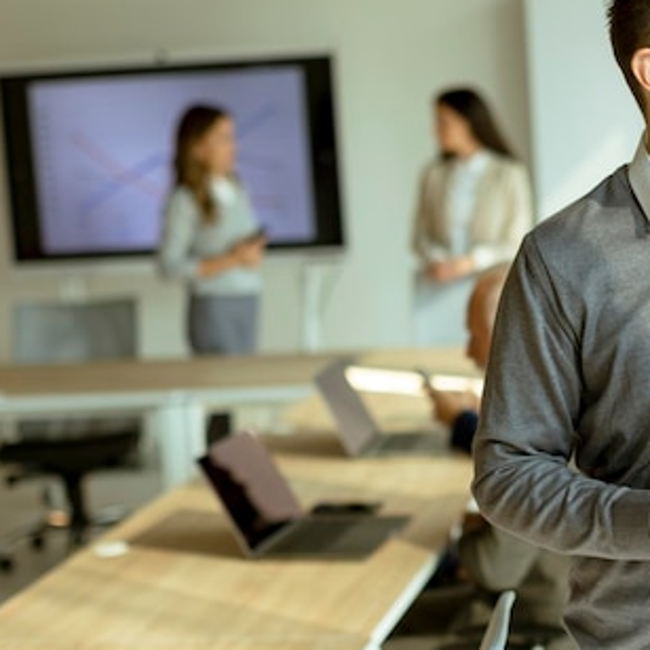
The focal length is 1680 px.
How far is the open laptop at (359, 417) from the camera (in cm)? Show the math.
Endpoints: (332, 363), (440, 452)
Actual size ≈ 37.7 cm
Size in pixels = √((440 - 332)² + (452 - 363)²) = 140 px
Depth = focal length · actual size / size in pixels = 1680 · 37.7 / 140 = 452.4 cm
